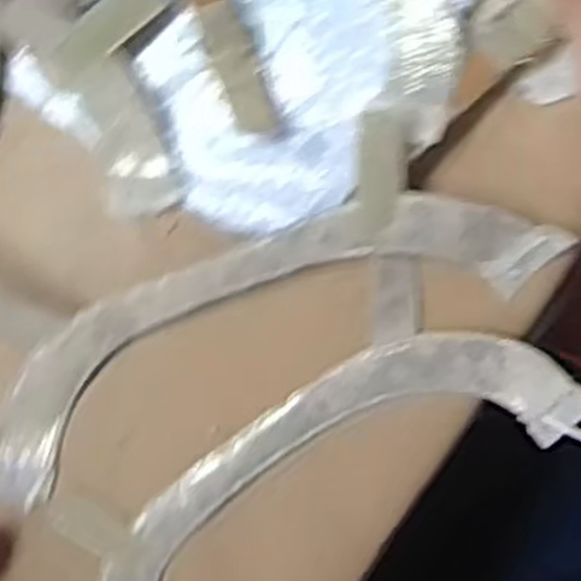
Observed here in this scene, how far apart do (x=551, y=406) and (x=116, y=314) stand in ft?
0.587

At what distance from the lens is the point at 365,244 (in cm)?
36.1

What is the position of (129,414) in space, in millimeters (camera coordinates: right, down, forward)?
(-68, 51, 411)

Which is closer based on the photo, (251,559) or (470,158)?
(470,158)

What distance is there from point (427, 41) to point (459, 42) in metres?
0.013

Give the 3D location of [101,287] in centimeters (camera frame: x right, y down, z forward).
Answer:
(-8.1, -0.2, 41.2)

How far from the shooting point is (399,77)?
0.363 meters

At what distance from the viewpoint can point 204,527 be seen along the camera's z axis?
40.7cm

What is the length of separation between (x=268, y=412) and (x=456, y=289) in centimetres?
9.3

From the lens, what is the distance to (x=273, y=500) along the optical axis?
0.401m

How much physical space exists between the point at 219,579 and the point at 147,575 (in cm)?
3.1

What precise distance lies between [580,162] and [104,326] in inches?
7.98

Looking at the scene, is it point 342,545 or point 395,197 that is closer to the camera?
point 395,197

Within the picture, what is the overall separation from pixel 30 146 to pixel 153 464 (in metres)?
0.145

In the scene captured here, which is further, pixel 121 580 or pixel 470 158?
pixel 121 580

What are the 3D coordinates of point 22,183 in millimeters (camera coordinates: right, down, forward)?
(-115, -46, 409)

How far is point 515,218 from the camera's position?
360 mm

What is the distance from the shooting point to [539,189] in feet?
1.200

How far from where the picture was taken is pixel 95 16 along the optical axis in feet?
1.220

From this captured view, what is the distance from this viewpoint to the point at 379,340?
1.262ft

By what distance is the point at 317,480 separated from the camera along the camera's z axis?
0.398 meters
